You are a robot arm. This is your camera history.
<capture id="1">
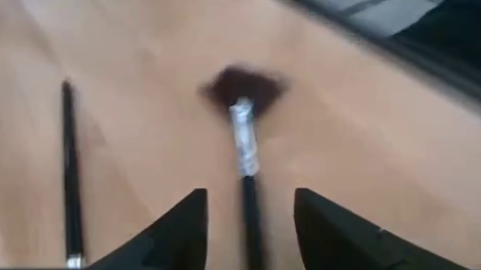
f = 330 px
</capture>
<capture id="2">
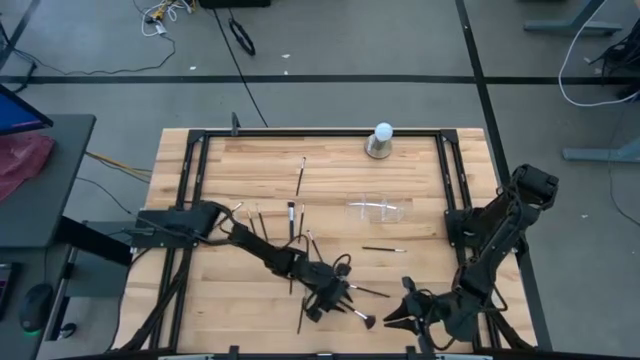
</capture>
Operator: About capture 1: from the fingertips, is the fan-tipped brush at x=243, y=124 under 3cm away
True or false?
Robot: false
